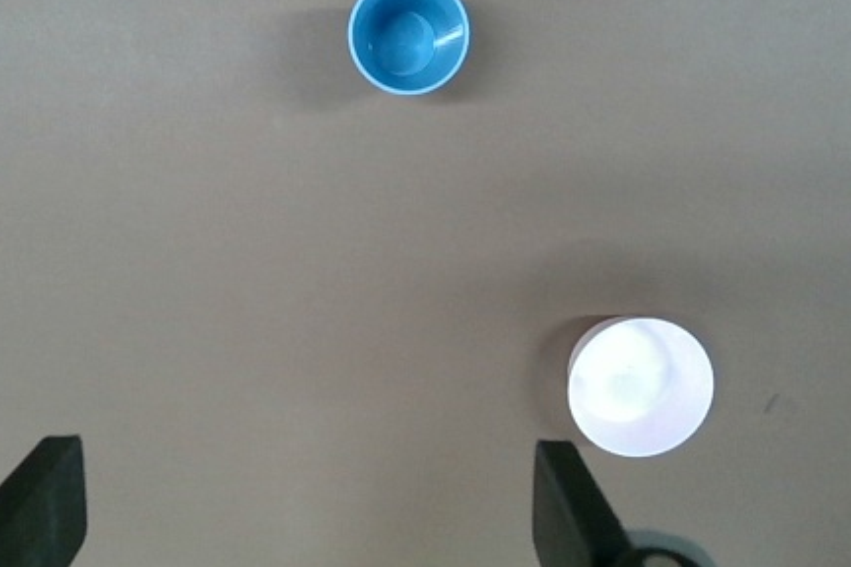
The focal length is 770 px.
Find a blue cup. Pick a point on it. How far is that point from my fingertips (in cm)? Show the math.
Where the fingertips would meet: pixel (308, 485), depth ≈ 16.4 cm
Blue cup: pixel (410, 30), depth ≈ 60.5 cm
Forward = object depth - fingertip depth = 60.5 - 16.4 = 44.1 cm
Right of the fingertips ≈ 5.3 cm
Down from the fingertips ≈ -19.5 cm
Distance = √(forward² + right² + down²) = √(44.1² + 5.3² + (-19.5)²) = 48.5 cm
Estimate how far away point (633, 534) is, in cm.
68.9
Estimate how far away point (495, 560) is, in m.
0.692
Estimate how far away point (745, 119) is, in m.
0.633
